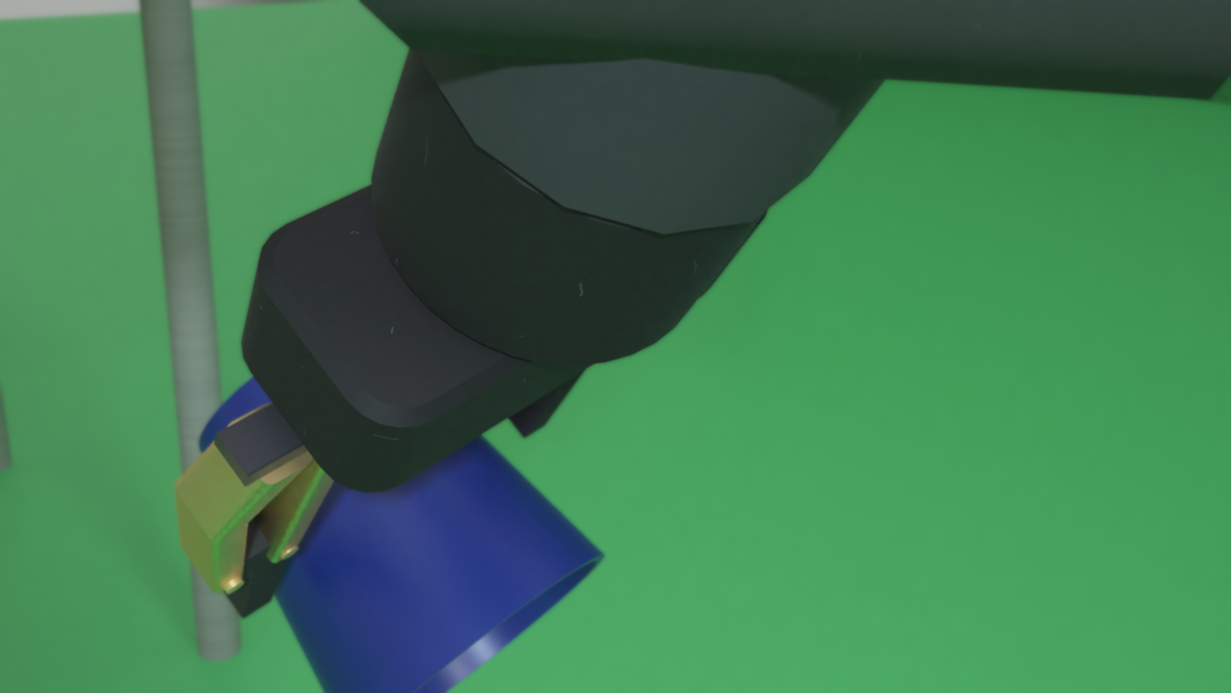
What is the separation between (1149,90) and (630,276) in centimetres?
8.9

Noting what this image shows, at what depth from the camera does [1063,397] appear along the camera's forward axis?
4.467 feet

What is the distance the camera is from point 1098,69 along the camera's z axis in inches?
6.13

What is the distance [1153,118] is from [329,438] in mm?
3033

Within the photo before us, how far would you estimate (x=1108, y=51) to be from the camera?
0.149 m

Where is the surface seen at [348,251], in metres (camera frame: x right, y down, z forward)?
(-0.050, -0.018, 0.247)

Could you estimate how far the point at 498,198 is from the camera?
0.693 feet

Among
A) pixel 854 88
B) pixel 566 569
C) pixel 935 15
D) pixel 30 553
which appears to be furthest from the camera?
pixel 30 553

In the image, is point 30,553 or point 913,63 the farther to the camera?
point 30,553

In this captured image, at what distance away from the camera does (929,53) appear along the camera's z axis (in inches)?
6.21

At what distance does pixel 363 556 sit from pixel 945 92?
10.039ft

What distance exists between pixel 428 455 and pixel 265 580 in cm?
10.2

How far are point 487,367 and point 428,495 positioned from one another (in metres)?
0.129

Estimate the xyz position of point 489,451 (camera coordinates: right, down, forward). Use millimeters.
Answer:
(-37, 31, 391)

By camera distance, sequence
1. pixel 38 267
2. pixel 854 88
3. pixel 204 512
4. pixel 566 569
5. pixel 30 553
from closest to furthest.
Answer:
pixel 854 88
pixel 204 512
pixel 566 569
pixel 30 553
pixel 38 267

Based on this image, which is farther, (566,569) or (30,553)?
(30,553)

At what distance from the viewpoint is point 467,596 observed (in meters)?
0.353

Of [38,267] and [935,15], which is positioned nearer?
[935,15]

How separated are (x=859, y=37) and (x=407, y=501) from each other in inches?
9.39

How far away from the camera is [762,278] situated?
5.659 ft

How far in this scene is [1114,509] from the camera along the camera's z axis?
112.5 centimetres

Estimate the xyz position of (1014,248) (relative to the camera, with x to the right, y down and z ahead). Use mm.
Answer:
(569, -140, 1899)

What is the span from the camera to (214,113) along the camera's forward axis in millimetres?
2682
